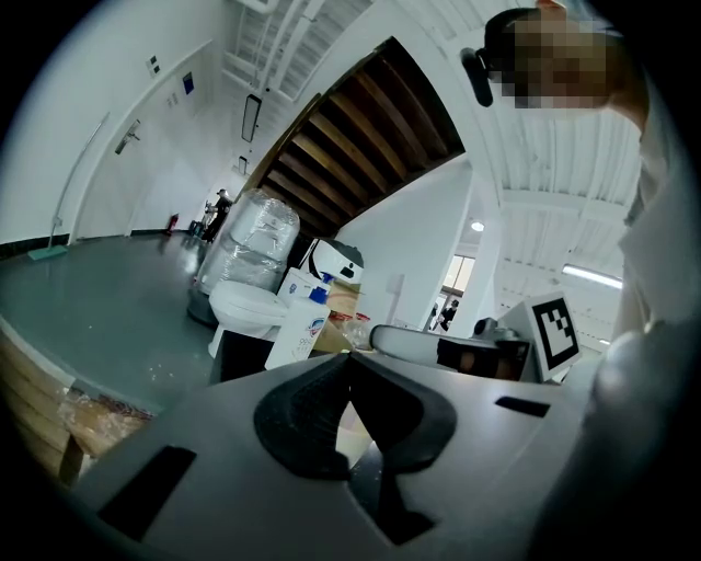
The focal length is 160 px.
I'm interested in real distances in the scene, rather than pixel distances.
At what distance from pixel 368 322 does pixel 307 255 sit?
0.863 meters

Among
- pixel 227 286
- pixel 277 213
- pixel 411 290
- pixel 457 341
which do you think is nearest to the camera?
pixel 457 341

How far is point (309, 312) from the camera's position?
0.269 m

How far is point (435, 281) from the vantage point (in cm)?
123.5

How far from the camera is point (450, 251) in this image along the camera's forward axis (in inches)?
48.44

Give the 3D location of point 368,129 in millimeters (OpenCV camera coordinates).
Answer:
(173, -1408, 1249)

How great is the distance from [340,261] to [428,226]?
0.905 m

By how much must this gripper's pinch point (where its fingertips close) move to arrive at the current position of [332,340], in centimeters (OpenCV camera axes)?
(-11.5, 31.8, 83.7)

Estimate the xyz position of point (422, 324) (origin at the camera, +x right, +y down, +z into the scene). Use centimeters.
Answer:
(56.5, 36.8, 121.1)

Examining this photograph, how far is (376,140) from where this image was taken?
52.25 inches

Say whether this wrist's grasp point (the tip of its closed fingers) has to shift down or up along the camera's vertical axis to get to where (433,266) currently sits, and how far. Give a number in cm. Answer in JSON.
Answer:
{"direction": "up", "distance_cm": 14.8}

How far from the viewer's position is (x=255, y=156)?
10.220 ft

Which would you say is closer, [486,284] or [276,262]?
[276,262]

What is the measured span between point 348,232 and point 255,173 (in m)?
1.462

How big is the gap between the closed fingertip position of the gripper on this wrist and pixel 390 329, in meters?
0.030

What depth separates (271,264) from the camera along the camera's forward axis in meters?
1.212

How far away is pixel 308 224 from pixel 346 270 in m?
1.266

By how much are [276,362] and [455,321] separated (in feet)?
6.635

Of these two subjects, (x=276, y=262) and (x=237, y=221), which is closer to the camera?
(x=237, y=221)

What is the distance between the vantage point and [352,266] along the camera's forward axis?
1.526m

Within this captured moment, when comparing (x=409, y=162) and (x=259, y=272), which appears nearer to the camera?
(x=259, y=272)

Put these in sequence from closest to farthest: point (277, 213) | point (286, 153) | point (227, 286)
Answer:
point (227, 286), point (277, 213), point (286, 153)

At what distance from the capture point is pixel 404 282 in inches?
55.97

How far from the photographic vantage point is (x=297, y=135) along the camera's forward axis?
1.320 meters

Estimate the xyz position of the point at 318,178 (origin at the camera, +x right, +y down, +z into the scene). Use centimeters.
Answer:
(-38.6, -120.7, 179.2)

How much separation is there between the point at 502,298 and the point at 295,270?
5.910 meters

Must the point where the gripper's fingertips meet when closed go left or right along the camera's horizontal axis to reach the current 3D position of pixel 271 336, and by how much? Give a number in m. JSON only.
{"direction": "left", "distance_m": 0.520}
